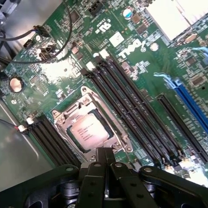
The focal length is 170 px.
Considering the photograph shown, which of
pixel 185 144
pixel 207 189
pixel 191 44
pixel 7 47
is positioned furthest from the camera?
pixel 7 47

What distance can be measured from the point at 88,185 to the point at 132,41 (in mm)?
157

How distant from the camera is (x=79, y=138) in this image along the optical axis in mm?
225

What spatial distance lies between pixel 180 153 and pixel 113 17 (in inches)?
6.62

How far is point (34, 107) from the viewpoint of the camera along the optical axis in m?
0.240

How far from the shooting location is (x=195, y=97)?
7.41 inches

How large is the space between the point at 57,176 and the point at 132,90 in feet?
0.430

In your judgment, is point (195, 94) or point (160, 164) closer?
point (195, 94)

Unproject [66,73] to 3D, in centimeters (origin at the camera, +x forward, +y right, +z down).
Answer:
(21.6, -4.9, -3.9)

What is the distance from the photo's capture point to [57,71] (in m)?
0.218

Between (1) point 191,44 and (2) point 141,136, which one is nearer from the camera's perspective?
(1) point 191,44

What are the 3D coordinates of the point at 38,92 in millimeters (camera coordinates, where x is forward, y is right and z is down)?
(232, -91, -15)

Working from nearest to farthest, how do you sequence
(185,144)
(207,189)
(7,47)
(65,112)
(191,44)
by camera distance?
(207,189), (191,44), (185,144), (65,112), (7,47)

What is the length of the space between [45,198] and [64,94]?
0.152 metres

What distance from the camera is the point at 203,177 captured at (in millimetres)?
206

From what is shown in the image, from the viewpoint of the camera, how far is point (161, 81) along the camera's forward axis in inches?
7.57

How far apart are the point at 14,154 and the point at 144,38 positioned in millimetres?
217

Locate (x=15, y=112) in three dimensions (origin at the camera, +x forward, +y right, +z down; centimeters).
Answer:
(25.0, -13.4, 1.3)

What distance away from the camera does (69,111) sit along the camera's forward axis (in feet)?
0.723

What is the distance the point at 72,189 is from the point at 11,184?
0.140m

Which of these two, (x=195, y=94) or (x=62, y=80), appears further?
(x=62, y=80)

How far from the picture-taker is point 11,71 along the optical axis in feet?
0.770

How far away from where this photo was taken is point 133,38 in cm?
18.8
